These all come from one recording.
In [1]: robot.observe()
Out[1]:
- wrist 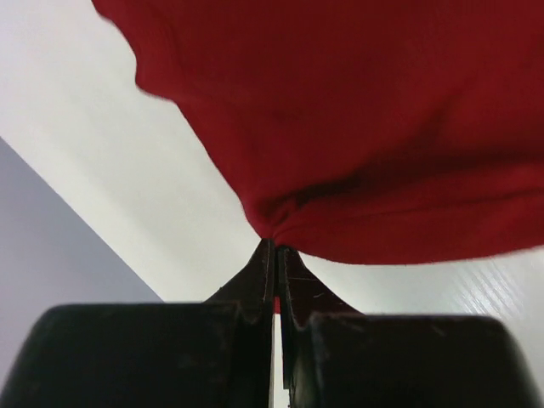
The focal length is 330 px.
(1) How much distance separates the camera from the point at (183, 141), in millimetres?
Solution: Approximately 191 mm.
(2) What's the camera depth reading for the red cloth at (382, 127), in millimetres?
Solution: Approximately 149 mm.
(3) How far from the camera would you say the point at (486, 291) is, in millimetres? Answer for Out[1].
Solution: Approximately 165 mm.
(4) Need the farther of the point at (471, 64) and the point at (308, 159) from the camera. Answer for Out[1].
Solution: The point at (308, 159).
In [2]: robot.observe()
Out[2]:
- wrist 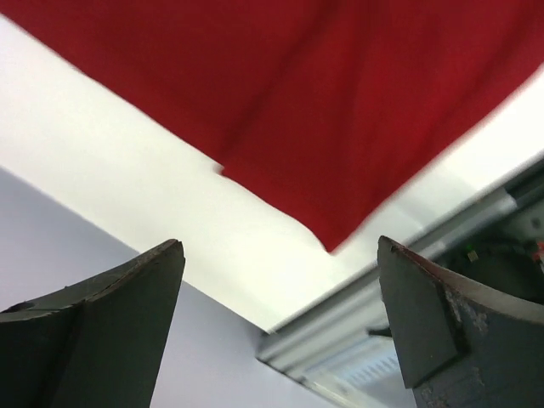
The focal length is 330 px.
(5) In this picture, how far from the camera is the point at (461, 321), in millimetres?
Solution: Approximately 78 mm.
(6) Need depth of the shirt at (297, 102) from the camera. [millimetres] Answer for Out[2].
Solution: Approximately 243 mm.
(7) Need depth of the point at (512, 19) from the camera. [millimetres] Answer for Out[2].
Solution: Approximately 192 mm.
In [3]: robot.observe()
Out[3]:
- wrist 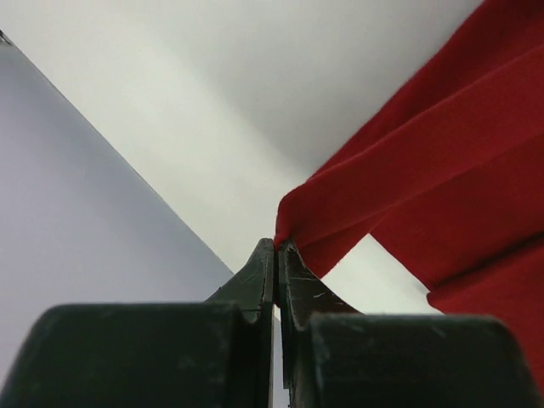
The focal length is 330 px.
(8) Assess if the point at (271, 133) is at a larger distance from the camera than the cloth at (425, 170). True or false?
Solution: True.
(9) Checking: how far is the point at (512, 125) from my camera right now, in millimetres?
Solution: Approximately 136 mm.
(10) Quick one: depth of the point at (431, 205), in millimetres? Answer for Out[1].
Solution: Approximately 157 mm.
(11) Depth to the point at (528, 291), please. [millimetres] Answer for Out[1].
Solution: Approximately 157 mm.
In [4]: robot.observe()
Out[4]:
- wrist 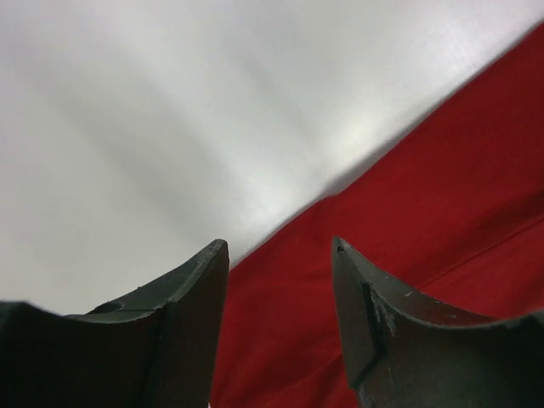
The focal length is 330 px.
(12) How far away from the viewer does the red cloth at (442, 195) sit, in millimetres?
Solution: Approximately 244 mm.
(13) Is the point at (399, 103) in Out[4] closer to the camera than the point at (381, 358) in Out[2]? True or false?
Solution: True.
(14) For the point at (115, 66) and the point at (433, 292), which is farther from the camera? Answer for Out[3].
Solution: The point at (115, 66).
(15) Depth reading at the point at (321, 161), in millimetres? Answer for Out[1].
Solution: Approximately 167 mm.
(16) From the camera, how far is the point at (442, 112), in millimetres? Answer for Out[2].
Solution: Approximately 228 mm.
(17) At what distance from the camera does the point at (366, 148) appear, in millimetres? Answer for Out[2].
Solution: Approximately 254 mm.
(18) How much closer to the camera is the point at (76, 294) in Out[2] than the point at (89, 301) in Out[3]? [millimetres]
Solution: 222 mm.
